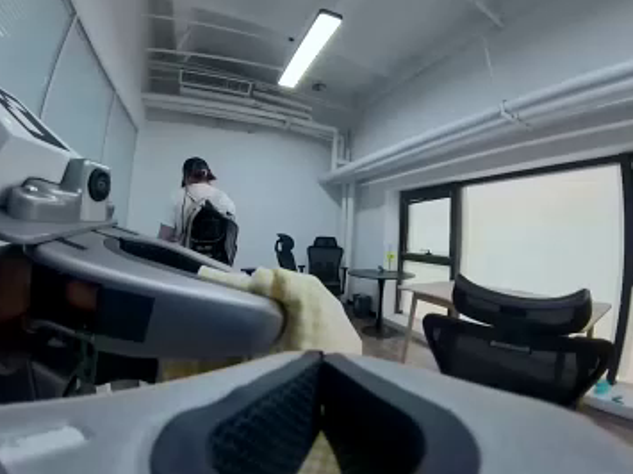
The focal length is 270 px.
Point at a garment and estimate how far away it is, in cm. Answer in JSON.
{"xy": [188, 198], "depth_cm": 174.5}
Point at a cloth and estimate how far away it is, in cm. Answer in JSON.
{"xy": [318, 323], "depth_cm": 13.3}
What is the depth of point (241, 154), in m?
4.167
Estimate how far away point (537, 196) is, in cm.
217.9
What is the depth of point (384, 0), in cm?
227.6
